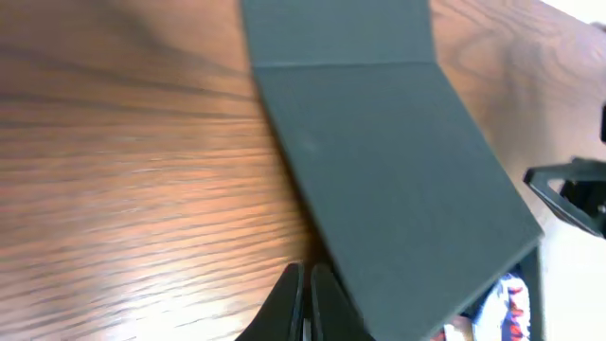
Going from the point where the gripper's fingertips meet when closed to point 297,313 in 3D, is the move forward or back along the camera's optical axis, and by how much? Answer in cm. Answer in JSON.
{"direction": "back", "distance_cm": 2.7}

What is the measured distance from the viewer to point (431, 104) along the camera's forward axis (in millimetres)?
263

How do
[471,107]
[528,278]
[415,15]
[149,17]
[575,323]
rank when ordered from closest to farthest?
[149,17]
[528,278]
[415,15]
[471,107]
[575,323]

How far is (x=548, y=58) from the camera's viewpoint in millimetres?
481

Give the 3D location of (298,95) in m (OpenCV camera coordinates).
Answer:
(-0.004, -0.049, 0.200)

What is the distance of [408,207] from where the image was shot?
199 mm

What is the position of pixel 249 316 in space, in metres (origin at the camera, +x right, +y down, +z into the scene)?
(-0.035, 0.092, 0.193)

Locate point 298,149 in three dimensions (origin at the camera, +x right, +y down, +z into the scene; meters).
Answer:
(-0.004, -0.013, 0.183)

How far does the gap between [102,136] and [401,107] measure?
20.0cm

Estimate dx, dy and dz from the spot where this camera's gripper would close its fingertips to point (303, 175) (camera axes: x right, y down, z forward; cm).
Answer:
(0.0, -3.1, 8.1)

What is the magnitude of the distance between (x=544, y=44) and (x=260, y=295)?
1.820 feet

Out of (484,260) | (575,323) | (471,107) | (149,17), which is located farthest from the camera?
(575,323)

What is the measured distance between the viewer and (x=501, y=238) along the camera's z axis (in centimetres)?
22.9

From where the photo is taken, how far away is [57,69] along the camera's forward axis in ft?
0.450

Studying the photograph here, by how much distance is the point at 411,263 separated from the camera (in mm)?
180

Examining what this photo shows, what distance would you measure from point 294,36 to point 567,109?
0.570 m

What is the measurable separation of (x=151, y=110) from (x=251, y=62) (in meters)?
0.067

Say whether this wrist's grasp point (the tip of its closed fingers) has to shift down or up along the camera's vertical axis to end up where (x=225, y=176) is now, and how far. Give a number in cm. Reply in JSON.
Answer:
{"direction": "up", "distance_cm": 3.0}

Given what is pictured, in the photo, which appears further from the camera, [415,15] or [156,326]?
[415,15]

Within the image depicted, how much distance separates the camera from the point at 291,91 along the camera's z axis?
0.199 meters

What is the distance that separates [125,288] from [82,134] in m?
0.079

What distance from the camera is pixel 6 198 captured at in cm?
12.8

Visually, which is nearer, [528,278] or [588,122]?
[528,278]

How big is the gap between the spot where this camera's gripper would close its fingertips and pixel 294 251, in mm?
119

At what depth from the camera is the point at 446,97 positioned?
28.0 cm

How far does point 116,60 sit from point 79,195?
0.068m

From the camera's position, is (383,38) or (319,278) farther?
(383,38)
